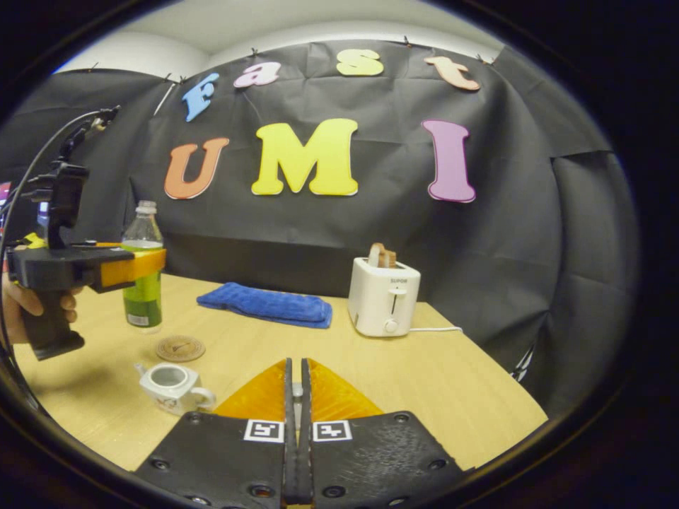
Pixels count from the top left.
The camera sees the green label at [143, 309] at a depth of 19.7 cm.
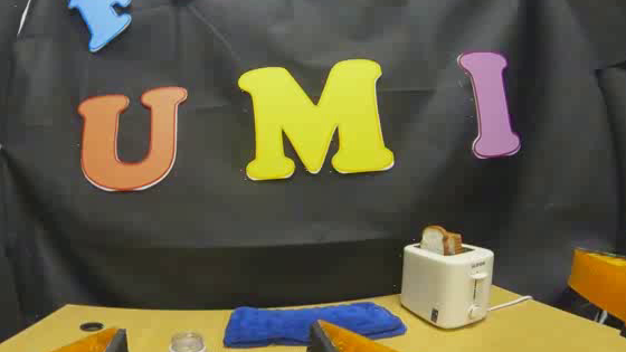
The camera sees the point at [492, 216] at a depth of 83.1 cm.
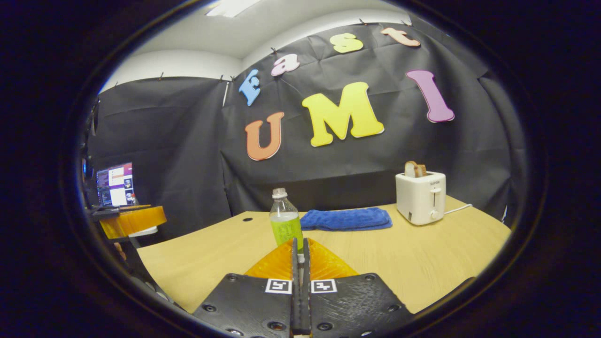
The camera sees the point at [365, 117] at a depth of 58.9 cm.
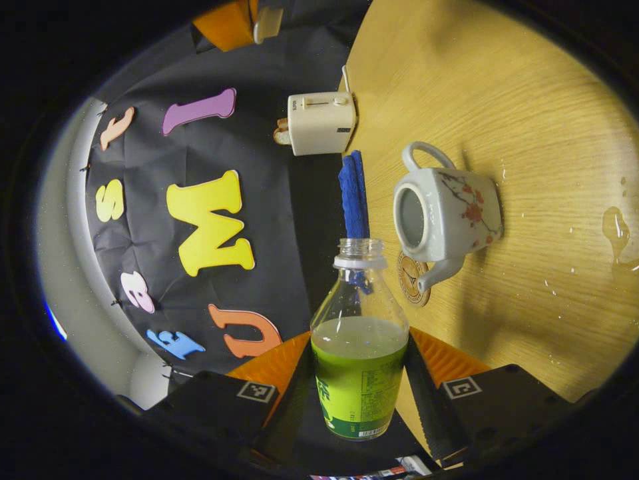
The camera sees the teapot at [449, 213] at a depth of 8.6 cm.
